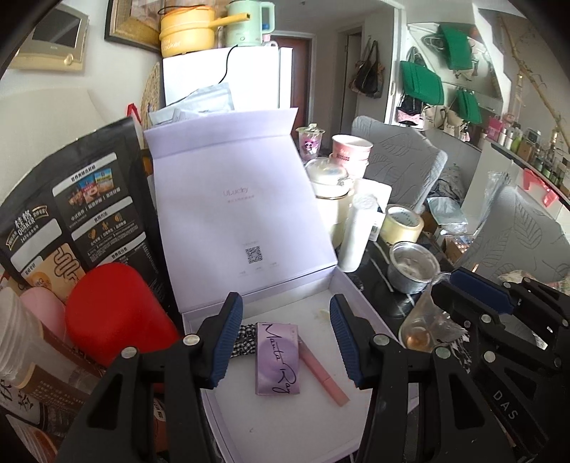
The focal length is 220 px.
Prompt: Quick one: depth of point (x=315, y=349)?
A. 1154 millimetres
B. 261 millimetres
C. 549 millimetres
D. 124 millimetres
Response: B

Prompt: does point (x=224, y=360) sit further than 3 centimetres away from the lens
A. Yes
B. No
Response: A

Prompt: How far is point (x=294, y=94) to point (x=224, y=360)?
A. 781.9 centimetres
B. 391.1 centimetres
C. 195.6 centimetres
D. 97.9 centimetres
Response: B

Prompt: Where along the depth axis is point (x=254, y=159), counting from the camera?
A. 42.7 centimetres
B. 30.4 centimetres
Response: B

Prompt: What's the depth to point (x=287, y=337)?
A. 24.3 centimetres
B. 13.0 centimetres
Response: A

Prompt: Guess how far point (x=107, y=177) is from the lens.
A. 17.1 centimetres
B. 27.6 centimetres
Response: A

